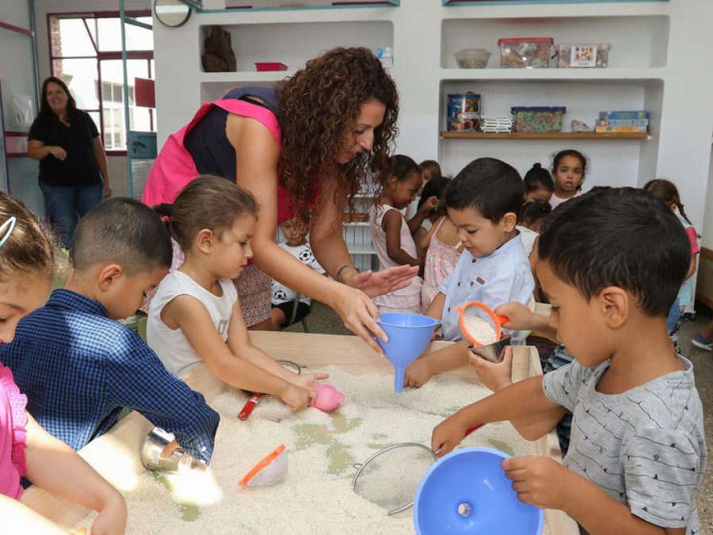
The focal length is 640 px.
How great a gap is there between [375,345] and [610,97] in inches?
152

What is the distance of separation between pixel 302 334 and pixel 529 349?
21.7 inches

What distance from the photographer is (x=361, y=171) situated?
5.49 ft

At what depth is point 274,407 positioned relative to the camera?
1296 millimetres

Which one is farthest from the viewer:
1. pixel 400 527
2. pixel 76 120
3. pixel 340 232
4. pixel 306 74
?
pixel 76 120

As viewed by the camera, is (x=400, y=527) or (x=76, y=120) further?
(x=76, y=120)

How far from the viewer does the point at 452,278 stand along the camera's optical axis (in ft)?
6.25

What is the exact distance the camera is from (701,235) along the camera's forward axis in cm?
437

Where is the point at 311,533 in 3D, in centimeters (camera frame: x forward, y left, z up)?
(89, 6, -37)

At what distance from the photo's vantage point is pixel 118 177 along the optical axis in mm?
7275

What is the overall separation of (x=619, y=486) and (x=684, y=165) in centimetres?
378

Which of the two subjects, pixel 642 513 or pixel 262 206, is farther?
pixel 262 206

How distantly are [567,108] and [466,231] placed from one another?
3.11 m

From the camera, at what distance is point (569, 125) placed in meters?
4.50

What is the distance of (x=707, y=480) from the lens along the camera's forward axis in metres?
2.13

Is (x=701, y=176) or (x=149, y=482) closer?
(x=149, y=482)

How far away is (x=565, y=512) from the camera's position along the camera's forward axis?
2.73 ft

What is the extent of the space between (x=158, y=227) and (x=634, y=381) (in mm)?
849

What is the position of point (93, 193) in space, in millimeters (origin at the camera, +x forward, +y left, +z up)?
(4885, 2018, 566)

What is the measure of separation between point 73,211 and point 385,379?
414cm

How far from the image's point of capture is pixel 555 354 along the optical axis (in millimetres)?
1521

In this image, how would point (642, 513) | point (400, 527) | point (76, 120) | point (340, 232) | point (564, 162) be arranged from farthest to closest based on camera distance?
point (76, 120)
point (564, 162)
point (340, 232)
point (400, 527)
point (642, 513)

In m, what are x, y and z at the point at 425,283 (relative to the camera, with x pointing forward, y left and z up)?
(2.60, -0.28, -0.06)
